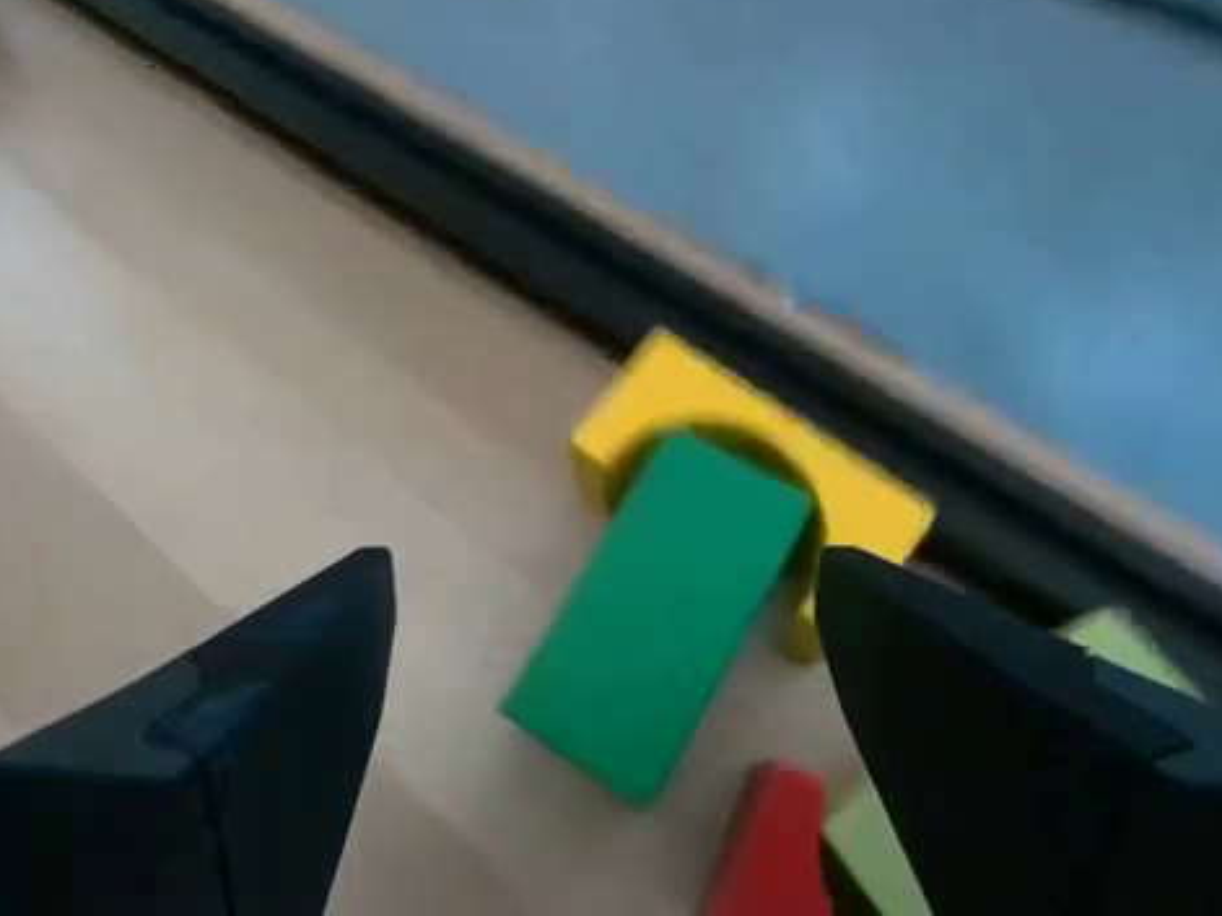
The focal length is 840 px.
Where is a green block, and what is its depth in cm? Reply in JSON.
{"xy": [623, 670], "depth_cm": 14.3}
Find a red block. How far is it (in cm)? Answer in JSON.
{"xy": [769, 875], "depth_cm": 13.0}
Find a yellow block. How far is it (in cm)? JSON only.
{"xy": [675, 393], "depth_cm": 16.1}
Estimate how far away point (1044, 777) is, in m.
0.068
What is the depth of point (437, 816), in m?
0.166
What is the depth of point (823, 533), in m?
0.148
